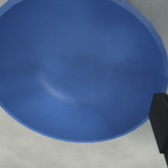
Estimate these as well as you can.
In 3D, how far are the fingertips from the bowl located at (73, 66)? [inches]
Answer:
My estimate: 2.1 in.
